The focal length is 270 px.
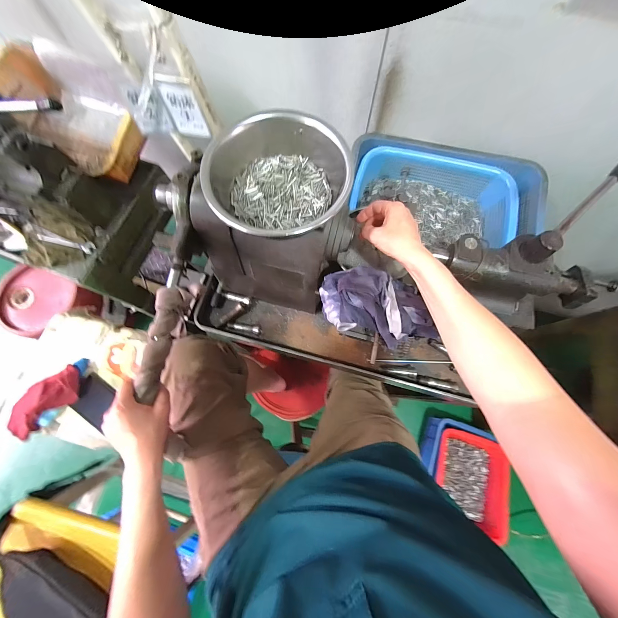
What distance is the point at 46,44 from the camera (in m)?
0.644

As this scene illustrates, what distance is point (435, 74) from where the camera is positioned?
1.855ft

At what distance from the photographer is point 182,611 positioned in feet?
0.919

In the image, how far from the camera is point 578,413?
235mm

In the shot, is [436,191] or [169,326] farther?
[436,191]

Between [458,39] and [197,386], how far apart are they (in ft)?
2.651

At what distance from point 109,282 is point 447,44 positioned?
3.049ft

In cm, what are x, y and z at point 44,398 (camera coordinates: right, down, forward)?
(-54.5, 18.5, 54.6)

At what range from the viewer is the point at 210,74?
653mm

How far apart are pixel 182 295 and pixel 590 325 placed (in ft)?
3.377

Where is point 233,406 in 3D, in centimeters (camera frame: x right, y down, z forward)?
(-13.5, 17.5, 47.6)

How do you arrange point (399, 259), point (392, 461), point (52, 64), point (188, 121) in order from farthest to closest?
point (52, 64)
point (188, 121)
point (392, 461)
point (399, 259)

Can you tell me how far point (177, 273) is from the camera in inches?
16.08

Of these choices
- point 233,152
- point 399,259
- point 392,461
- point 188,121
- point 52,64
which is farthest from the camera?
point 52,64

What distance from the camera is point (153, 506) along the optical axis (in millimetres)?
308

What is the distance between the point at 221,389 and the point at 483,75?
0.799 metres

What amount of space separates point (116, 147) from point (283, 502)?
0.808m

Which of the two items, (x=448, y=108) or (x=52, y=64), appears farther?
(x=52, y=64)

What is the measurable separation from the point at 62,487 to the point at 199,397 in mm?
499

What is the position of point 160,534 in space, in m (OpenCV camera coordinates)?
(-0.168, 0.256, 0.300)

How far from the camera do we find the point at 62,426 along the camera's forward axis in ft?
1.867

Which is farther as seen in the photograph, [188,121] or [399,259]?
[188,121]

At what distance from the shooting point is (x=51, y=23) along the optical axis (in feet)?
2.358
